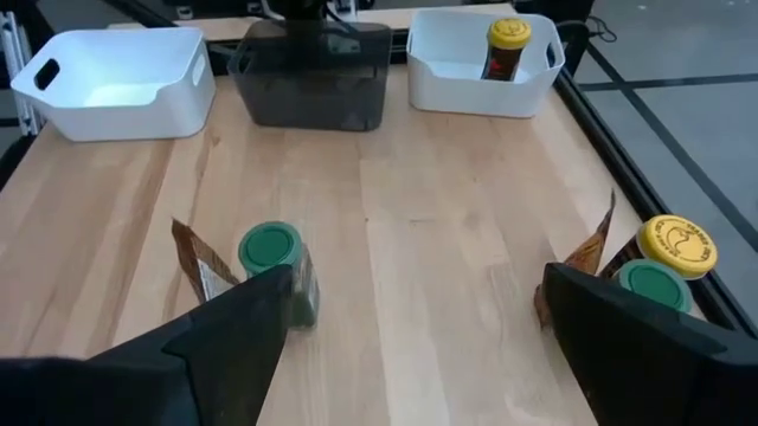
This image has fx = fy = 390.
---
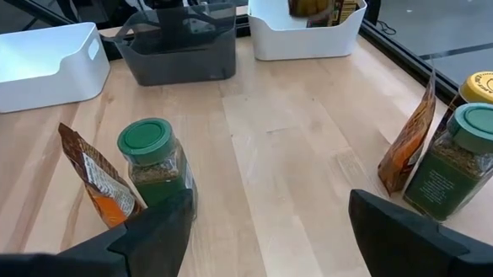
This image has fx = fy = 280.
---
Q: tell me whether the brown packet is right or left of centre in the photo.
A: left
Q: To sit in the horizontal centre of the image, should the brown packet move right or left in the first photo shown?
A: left
